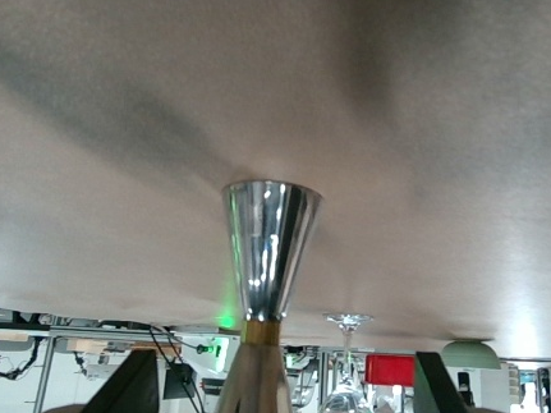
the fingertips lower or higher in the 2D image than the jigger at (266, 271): lower
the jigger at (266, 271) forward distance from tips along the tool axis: 2.2 centimetres
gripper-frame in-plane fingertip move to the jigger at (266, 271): 0.8 centimetres to the left / 3.3 centimetres up
